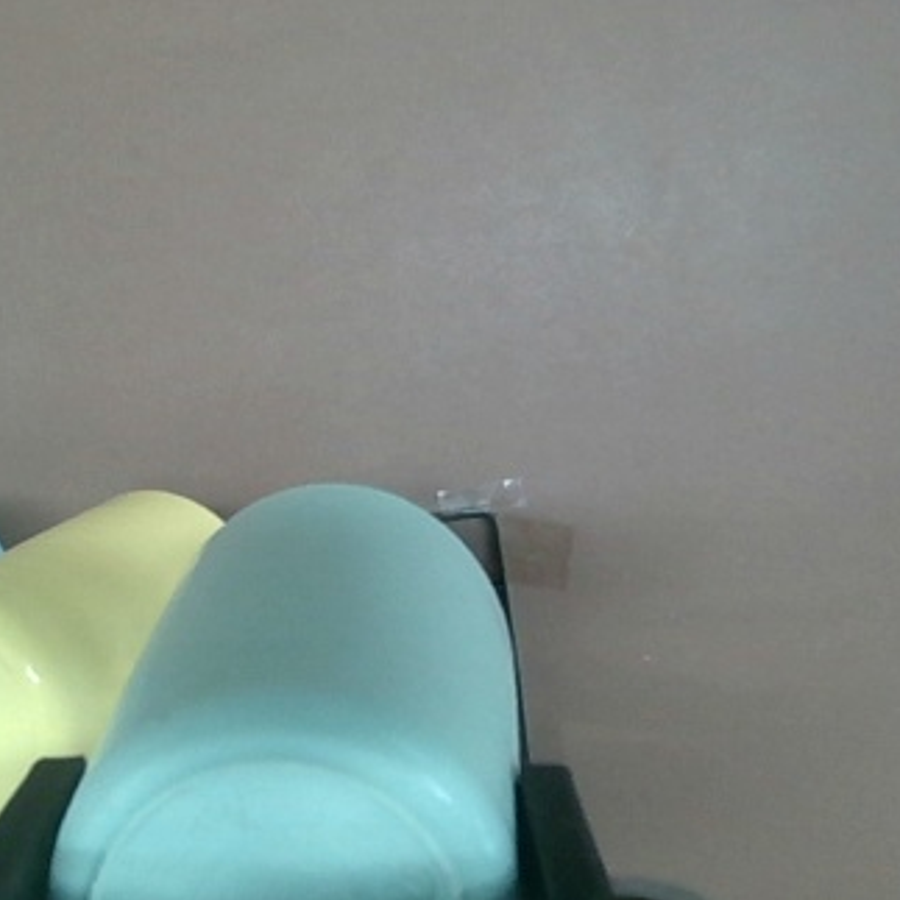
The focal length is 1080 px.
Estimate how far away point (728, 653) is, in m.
0.38
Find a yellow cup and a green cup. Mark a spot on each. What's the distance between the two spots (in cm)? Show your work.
Yellow cup: pixel (26, 658), depth ≈ 23.1 cm
Green cup: pixel (288, 820), depth ≈ 12.1 cm
Difference across the image ≈ 6.6 cm
Depth difference = 23.1 - 12.1 = 11.0 cm
Distance = √(difference across the image² + depth difference²) = √(6.6² + 11.0²) = 12.8 cm
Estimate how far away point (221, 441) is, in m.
0.39
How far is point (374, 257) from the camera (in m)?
0.38
